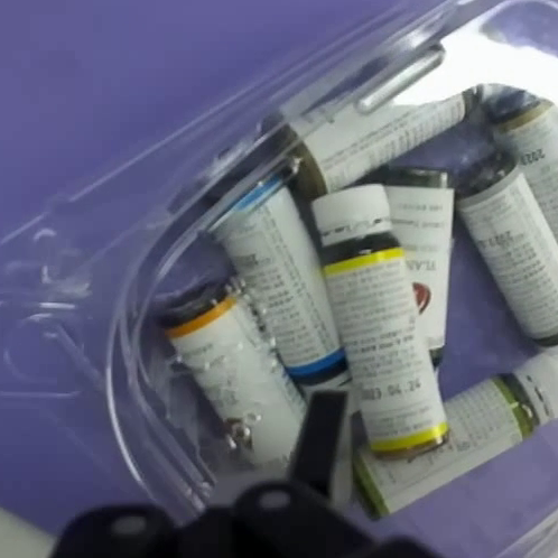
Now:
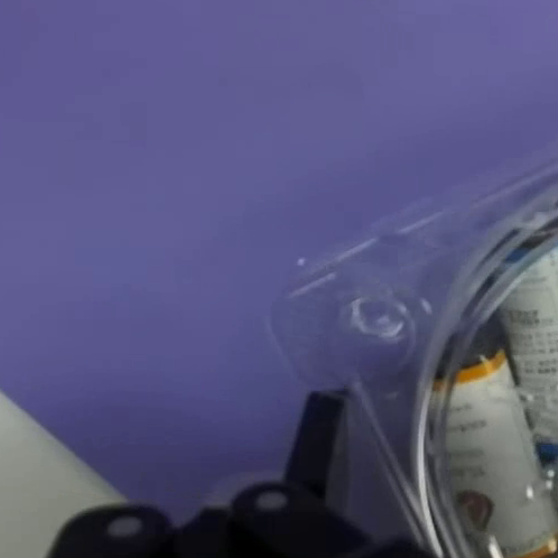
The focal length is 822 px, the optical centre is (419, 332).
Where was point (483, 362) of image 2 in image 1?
[215, 306]
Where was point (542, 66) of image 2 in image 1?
[231, 37]
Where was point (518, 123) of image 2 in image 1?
[218, 91]
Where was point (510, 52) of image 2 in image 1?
[197, 28]
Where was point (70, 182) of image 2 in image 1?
out of view
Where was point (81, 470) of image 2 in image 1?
out of view
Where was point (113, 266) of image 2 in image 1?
out of view
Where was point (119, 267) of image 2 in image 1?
out of view
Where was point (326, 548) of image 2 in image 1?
on the gripper
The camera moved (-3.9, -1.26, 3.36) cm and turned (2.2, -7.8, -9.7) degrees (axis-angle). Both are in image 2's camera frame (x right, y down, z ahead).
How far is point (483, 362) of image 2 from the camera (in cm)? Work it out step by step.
Match in image 1: (215, 306)
Lens distortion: small
Corrected for the turn = (215, 306) rotated by (-2.2, 7.8, 9.7) degrees = (335, 314)
Shift in x = 335 − 483 = -148 px
Pixels from centre = 335 − 419 = -84 px
Depth = (focal length × move right − pixels from centre × move ahead) / shift = (822 × (-3.9) − (-84) × 3.36) / (-148) = (-3205.8 − (-282.24)) / (-148) = -2923.56 / (-148) = 19.8 cm
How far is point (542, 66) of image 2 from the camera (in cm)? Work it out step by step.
Match in image 1: (231, 37)
Lens distortion: small
Corrected for the turn = (231, 37) rotated by (-2.2, 7.8, 9.7) degrees = (395, 60)
Shift in x = 395 − 542 = -147 px
Pixels from centre = 395 − 419 = -24 px
Depth = (focal length × move right − pixels from centre × move ahead) / shift = (822 × (-3.9) − (-24) × 3.36) / (-147) = (-3205.8 − (-80.64)) / (-147) = -3125.16 / (-147) = 21.3 cm
